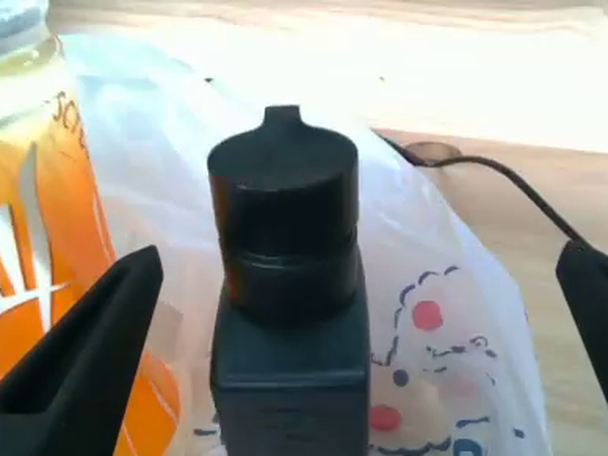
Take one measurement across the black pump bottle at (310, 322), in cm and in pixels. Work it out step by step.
True size ≈ 3.5 cm
Edge pixels: (216, 323), (367, 322)
Size in pixels = sqrt((367 - 216)^2 + (323 - 322)^2) = 151 px
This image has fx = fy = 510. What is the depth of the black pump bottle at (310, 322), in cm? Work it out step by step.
Depth = focal length * true size / size in pixels = 510 * 3.5 / 151 = 11.8 cm
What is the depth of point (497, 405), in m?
0.146
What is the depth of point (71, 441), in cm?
7.7
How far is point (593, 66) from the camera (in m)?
0.373
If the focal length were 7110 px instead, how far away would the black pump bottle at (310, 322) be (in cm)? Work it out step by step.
Depth = focal length * true size / size in pixels = 7110 * 3.5 / 151 = 164.8 cm
